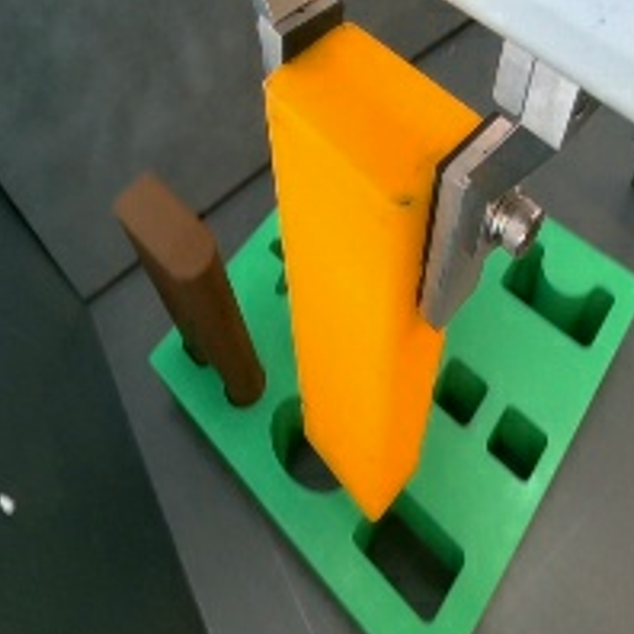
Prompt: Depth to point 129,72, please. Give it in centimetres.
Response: ~41.8 cm

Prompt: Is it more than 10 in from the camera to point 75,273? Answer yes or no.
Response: yes

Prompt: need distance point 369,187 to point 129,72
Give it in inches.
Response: ~14.6 in

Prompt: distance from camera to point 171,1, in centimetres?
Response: ~42.1 cm

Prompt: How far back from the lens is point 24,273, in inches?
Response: ~14.5 in

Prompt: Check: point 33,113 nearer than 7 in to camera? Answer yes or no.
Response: no

